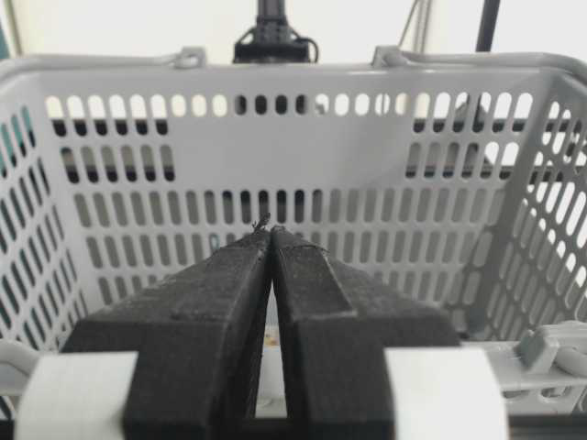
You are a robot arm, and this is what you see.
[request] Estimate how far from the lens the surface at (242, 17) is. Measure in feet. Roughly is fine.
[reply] About 4 ft.
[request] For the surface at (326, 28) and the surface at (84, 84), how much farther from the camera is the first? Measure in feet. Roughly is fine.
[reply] About 3 ft.
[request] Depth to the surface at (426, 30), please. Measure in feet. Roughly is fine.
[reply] About 4 ft.
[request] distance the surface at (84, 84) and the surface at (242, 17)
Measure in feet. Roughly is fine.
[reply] About 3 ft.
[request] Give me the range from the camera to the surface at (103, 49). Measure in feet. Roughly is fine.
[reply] About 4 ft.
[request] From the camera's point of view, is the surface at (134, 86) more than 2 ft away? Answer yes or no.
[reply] No.
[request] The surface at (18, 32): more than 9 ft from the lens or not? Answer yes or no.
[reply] No.
